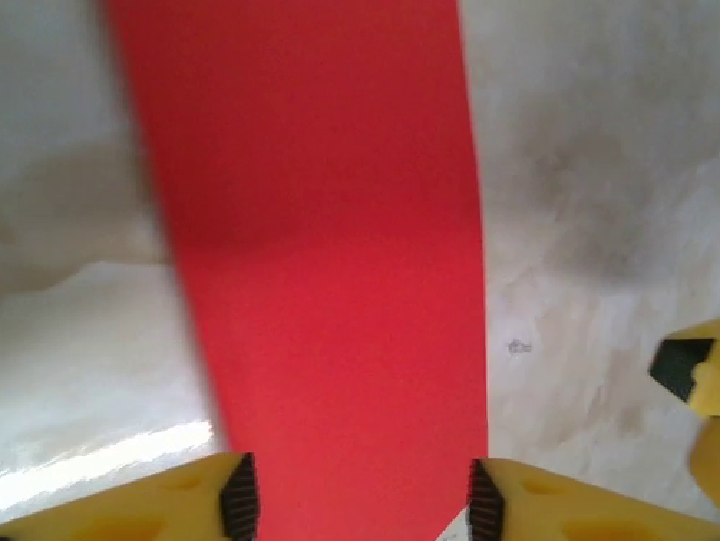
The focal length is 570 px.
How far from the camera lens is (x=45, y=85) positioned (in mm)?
105

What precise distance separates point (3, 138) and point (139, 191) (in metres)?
0.03

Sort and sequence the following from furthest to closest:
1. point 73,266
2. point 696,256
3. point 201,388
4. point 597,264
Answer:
point 696,256 > point 597,264 > point 201,388 > point 73,266

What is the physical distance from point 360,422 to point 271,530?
39 millimetres

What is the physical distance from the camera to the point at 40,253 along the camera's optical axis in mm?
110

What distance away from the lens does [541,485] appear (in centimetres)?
7.9

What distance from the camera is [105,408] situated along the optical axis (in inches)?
4.85

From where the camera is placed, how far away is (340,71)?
0.14 metres

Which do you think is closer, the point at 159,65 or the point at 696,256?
the point at 159,65

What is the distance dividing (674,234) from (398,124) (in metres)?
0.19

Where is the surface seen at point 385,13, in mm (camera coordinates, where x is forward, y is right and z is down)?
(147, 7, -67)

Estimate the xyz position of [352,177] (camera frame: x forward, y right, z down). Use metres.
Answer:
(0.151, -0.002, -0.025)

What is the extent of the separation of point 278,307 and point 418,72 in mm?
76

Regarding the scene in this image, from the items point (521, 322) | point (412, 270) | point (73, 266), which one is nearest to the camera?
point (73, 266)

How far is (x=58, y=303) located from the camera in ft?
0.37

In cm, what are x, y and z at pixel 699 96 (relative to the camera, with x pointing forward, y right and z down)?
(26.3, 15.9, -8.1)

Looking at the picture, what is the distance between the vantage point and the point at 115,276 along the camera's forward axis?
0.12 m

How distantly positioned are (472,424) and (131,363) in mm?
128

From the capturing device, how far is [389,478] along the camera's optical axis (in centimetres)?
18.2

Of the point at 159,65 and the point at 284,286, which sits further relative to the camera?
the point at 284,286

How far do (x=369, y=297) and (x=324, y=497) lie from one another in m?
0.06

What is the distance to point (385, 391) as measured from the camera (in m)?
0.17

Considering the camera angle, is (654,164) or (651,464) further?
(651,464)
